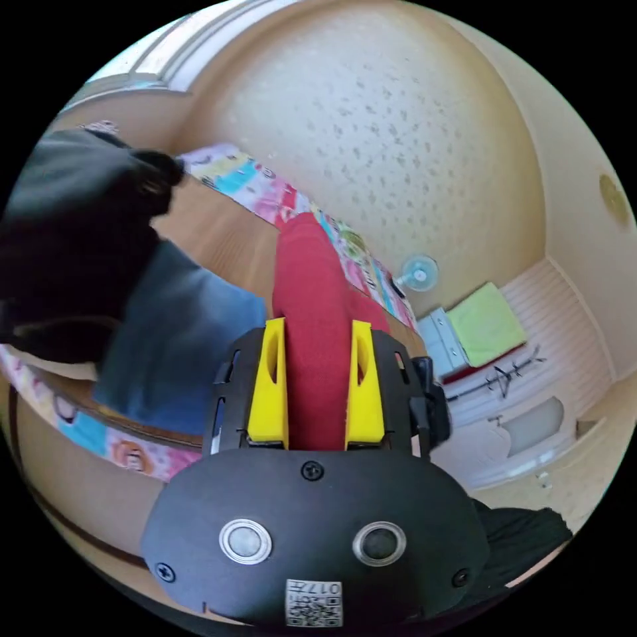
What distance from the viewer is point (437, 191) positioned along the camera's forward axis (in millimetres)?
1321

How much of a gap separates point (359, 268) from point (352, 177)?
812 mm

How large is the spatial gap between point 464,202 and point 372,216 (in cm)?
107.1

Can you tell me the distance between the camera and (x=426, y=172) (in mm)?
1188

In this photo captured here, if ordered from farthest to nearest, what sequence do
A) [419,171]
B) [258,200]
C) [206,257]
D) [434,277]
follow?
[434,277], [419,171], [258,200], [206,257]

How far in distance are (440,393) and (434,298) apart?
2012mm

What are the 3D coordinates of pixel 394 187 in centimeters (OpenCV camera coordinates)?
(65.5, -123.3, 134.2)

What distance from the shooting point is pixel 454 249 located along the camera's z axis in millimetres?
1840

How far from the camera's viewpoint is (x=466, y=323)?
2326 millimetres

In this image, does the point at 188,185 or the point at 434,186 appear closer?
the point at 188,185

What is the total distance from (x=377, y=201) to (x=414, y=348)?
4.387 feet

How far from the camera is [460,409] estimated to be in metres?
2.131

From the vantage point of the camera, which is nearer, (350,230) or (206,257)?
(206,257)

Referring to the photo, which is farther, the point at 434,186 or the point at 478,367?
the point at 478,367

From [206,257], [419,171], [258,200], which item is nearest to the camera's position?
[206,257]

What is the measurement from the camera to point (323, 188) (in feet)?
4.429

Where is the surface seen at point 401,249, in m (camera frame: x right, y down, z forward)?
(0.891, -0.833, 1.879)

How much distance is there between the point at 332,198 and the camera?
1433 mm

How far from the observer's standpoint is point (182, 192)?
18.40 inches

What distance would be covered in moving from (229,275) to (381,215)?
163.7cm

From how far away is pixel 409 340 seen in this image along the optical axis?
4.555 feet

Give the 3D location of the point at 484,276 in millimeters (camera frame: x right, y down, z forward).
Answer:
(2435, -726, 2121)

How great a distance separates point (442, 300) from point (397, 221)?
1569mm
